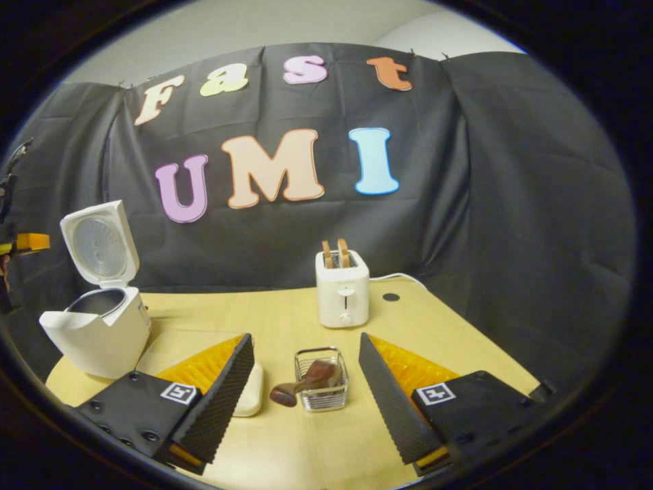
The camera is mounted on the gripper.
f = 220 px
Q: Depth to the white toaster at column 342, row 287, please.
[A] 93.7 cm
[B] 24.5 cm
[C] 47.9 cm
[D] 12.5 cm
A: C
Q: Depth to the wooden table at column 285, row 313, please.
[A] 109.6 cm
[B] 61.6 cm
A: B
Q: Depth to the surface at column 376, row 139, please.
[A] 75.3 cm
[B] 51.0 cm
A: A
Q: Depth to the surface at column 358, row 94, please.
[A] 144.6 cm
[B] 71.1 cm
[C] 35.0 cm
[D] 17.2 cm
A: B
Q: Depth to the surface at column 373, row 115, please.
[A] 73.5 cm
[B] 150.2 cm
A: A
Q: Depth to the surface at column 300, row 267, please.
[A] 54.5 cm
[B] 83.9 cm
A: B
